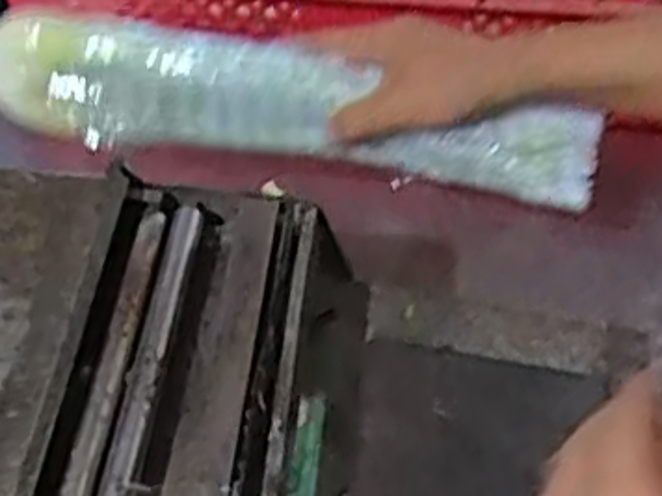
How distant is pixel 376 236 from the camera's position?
75.2 centimetres

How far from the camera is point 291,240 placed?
516 millimetres

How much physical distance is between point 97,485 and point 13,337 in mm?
89

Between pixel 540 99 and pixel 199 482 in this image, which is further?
pixel 540 99

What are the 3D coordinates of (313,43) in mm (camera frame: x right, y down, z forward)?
(-11, -123, 637)

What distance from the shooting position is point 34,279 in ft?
1.63

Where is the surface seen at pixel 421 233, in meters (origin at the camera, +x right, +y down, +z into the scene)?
(0.064, -0.011, 0.757)

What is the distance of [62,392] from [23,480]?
0.142 feet

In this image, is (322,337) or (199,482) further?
(322,337)

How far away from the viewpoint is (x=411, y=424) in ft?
1.69

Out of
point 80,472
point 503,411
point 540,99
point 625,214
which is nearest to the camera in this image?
point 80,472

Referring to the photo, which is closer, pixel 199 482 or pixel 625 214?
pixel 199 482

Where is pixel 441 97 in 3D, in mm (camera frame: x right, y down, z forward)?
(64, -87, 614)

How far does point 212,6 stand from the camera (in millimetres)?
783

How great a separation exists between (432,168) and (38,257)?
248 millimetres

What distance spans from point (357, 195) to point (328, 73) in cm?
15.2

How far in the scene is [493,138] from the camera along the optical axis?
2.024 feet

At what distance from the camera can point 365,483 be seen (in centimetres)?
48.6

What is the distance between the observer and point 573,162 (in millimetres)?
618

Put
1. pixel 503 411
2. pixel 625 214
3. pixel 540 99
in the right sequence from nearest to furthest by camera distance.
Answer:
pixel 503 411
pixel 540 99
pixel 625 214

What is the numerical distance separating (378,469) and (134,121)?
274 mm

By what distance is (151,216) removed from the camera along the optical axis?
0.53 meters

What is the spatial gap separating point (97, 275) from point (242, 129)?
0.592 ft
